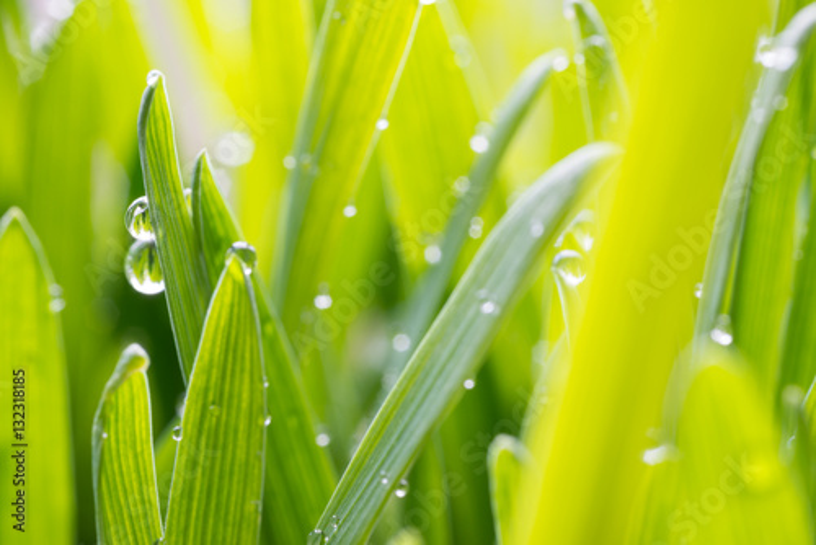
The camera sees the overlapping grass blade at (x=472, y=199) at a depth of 82mm.
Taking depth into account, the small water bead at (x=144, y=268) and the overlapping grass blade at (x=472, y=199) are 20mm apart.
